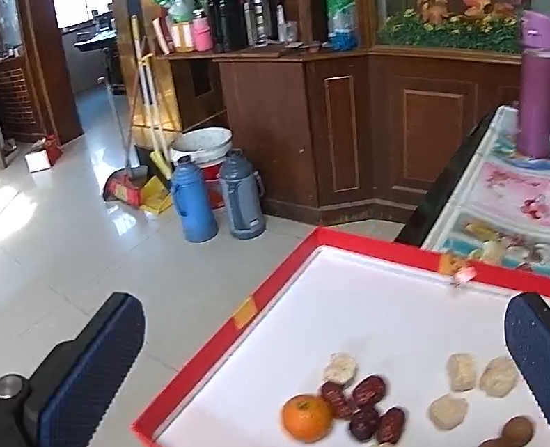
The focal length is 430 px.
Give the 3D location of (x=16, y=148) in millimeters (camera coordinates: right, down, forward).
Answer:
(-2354, -595, 3317)

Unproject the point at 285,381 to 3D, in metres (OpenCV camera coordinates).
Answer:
(0.006, 0.117, 0.302)

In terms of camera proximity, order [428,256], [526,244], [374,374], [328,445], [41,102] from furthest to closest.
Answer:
[41,102]
[526,244]
[428,256]
[374,374]
[328,445]

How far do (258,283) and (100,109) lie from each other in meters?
3.109

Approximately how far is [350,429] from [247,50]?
63.18 inches

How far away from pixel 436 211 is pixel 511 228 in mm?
90

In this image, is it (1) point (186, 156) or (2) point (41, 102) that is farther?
(2) point (41, 102)

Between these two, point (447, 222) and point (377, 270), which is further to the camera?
point (447, 222)

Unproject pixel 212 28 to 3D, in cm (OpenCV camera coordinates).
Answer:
(-26.7, -77.6, 158.7)

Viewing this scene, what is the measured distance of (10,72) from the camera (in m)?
3.130

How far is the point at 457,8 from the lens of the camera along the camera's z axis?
4.029 feet

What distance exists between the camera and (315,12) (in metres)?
1.482

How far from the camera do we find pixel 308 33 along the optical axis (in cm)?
152.9

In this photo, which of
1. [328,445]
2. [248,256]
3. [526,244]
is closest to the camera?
[328,445]

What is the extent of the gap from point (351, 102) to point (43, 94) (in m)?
2.704

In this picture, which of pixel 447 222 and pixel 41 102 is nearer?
pixel 447 222

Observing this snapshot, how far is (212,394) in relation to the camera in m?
0.299

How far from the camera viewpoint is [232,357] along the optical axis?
32.8 cm

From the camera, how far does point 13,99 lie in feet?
10.668

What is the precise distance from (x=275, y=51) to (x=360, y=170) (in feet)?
1.919

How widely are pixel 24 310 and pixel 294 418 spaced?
1680mm

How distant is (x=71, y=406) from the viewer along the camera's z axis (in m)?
0.073

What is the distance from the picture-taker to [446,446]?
233 mm
